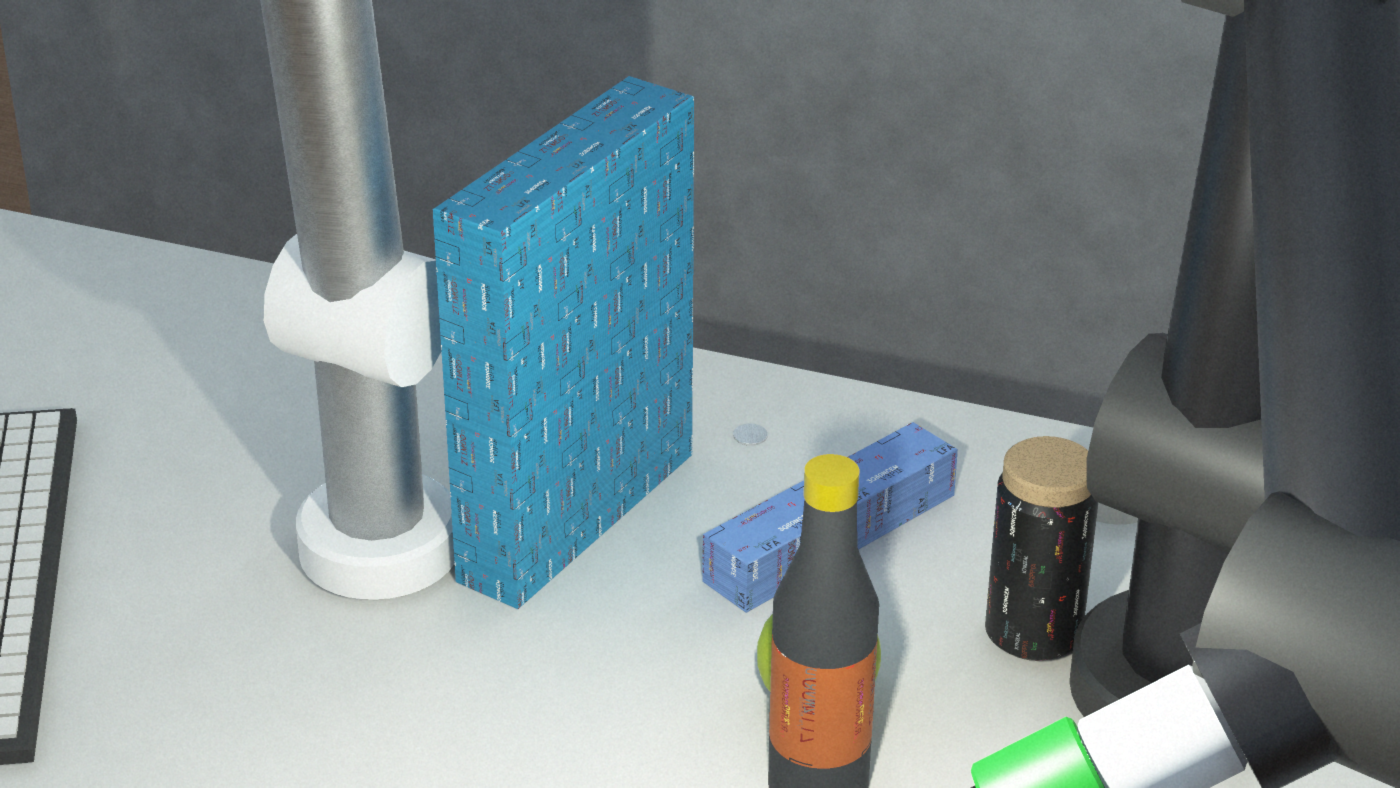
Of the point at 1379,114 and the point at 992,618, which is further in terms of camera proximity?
the point at 992,618

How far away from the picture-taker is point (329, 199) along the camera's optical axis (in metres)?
1.502

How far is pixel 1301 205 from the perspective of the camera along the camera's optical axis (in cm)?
121.7

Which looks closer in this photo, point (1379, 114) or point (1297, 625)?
point (1297, 625)

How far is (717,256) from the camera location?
2287 millimetres

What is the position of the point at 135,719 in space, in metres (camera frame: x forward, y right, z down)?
(1.562, -0.345, 0.199)

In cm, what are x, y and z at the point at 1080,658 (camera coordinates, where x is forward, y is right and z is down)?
(156.3, 23.3, 16.2)

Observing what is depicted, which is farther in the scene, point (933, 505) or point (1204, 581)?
point (933, 505)

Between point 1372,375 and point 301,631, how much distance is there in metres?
0.747

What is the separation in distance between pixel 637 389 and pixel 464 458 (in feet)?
0.470

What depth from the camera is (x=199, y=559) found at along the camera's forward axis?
169.3cm

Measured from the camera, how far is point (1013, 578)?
157.7 centimetres

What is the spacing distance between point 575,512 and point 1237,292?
1.602 ft

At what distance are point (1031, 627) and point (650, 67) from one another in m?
0.787

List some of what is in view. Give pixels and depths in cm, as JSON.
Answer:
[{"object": "box", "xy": [773, 526], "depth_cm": 165.9}, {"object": "bottle", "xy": [824, 642], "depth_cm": 141.8}]

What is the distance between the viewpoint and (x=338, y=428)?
1.609m

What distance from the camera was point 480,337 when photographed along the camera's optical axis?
1544mm

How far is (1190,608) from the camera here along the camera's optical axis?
1.499m
